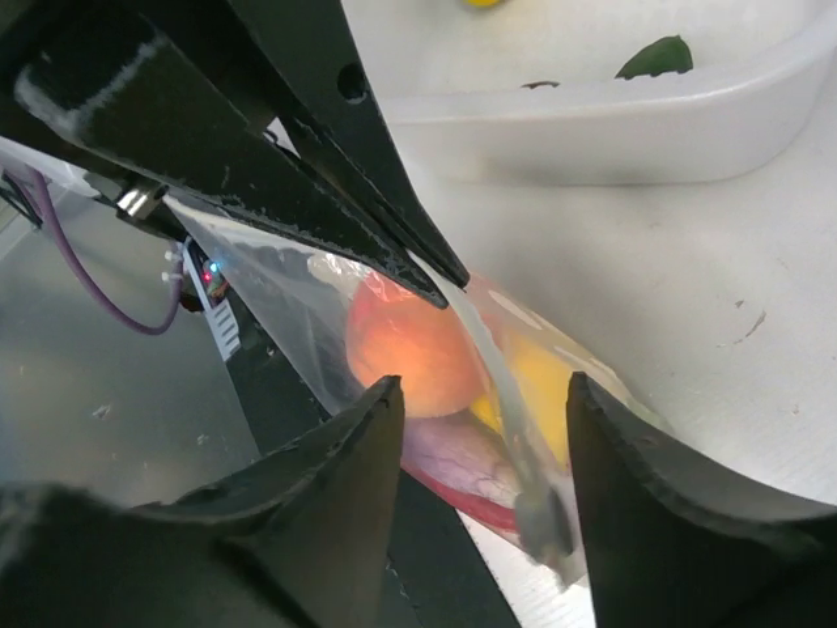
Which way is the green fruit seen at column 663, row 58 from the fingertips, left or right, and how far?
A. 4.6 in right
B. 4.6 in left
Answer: A. 4.6 in right
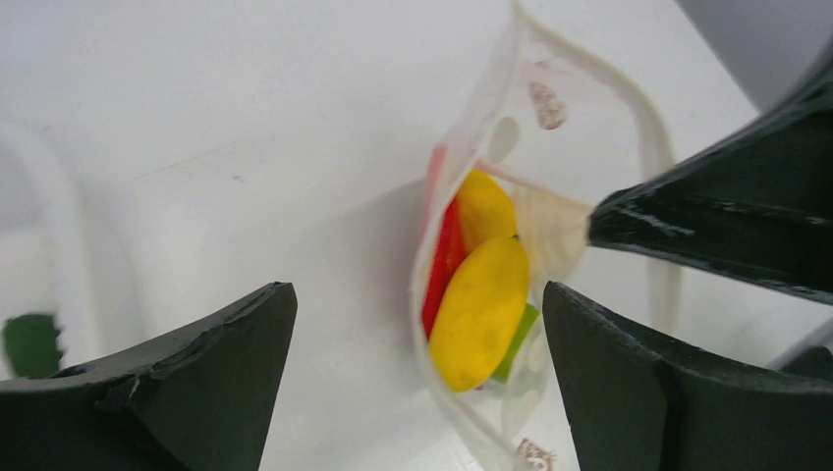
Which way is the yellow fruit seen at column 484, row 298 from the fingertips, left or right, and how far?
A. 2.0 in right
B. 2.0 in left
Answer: A. 2.0 in right
